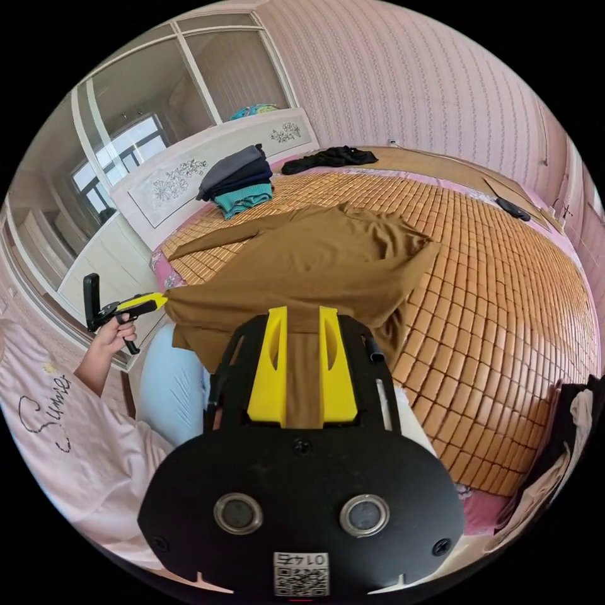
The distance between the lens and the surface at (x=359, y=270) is 0.314 m.
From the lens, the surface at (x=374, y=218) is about 0.404 m away.
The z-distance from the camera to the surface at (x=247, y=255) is 0.428 m.
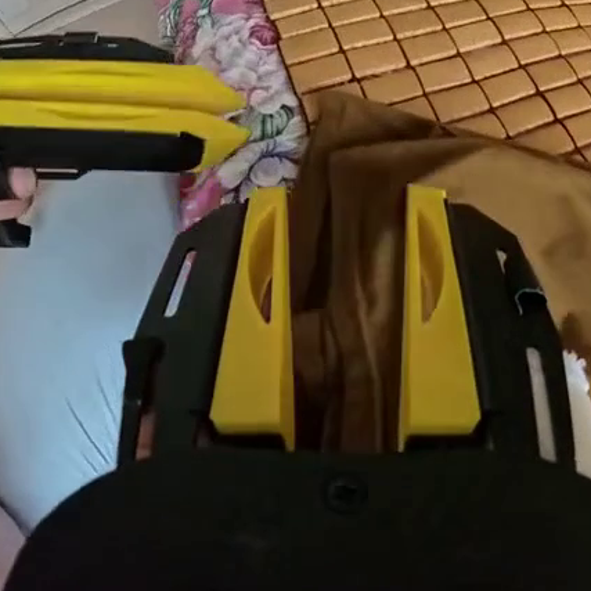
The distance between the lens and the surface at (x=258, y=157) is 0.193 m.
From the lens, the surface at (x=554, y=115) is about 0.171 m away.
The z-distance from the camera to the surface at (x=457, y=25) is 0.189 m.
